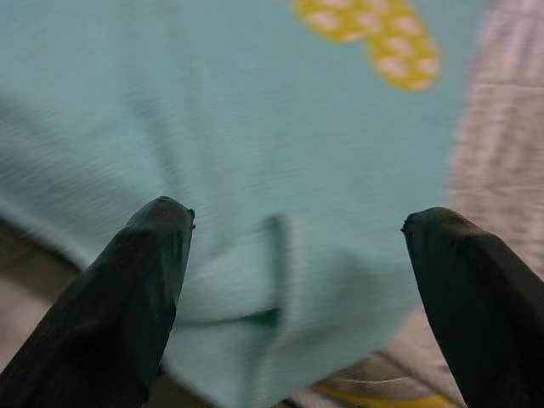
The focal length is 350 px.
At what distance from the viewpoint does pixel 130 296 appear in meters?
0.061

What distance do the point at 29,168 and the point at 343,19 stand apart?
22.8 cm

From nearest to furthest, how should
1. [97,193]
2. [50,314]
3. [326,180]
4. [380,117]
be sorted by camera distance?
[50,314] < [97,193] < [326,180] < [380,117]

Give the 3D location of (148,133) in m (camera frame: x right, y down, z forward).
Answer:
(-0.058, -0.032, 0.163)

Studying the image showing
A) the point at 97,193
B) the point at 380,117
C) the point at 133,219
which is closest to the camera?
the point at 133,219

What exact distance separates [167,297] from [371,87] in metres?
0.210

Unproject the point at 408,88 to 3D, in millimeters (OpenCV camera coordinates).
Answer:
(101, -82, 253)

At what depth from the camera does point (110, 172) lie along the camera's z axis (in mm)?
150

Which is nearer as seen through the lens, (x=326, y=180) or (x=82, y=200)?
(x=82, y=200)

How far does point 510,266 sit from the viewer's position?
0.066 m

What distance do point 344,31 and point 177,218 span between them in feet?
0.728

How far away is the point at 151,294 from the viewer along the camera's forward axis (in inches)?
2.73

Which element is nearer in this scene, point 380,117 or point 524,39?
point 380,117

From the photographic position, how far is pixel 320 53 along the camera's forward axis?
23.5 cm

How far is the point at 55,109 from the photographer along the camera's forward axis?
15.6 centimetres

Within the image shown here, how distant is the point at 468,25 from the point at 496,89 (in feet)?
0.216

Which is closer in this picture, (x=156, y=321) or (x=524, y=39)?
(x=156, y=321)

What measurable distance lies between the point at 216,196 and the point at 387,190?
0.351ft

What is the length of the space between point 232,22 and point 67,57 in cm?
9.8

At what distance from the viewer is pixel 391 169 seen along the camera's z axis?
21.5 centimetres

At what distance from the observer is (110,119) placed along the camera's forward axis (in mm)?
161

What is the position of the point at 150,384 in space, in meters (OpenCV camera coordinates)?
(-0.025, 0.038, 0.072)

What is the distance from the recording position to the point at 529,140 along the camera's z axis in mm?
295
